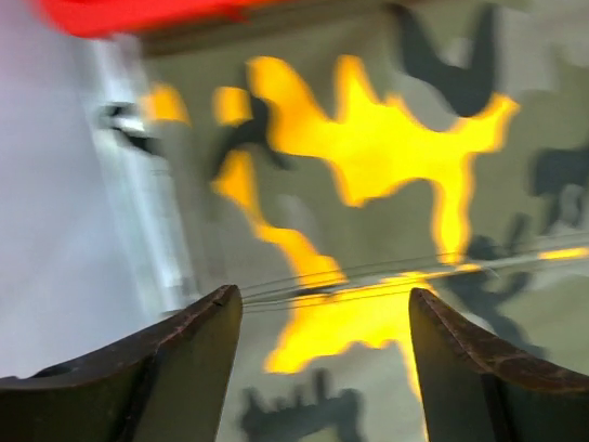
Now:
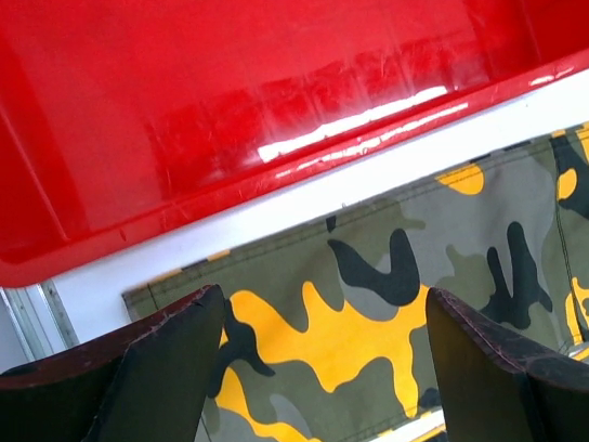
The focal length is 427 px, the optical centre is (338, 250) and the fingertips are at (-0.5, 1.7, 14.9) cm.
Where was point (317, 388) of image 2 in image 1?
[339, 197]
